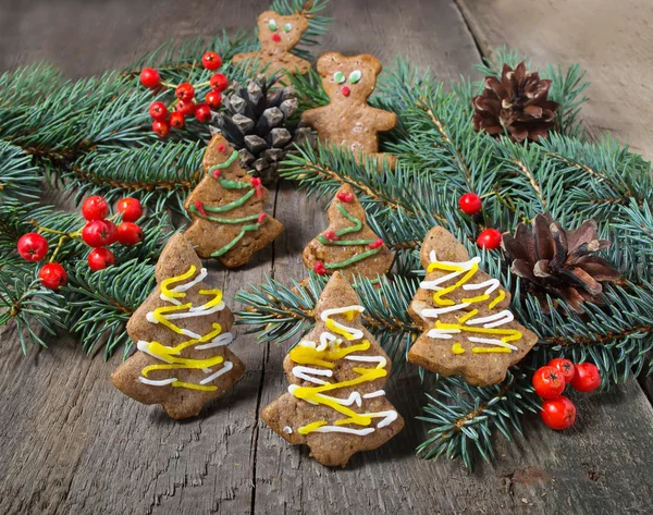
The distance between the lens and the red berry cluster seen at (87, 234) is 53.0 cm.
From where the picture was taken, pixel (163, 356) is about 48.5 cm away.
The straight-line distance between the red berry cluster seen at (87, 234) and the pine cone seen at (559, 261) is 23.6 cm.
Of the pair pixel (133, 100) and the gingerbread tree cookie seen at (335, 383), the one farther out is pixel (133, 100).
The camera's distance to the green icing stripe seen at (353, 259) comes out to 54.5 cm.
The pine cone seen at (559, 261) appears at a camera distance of 49.0 cm.
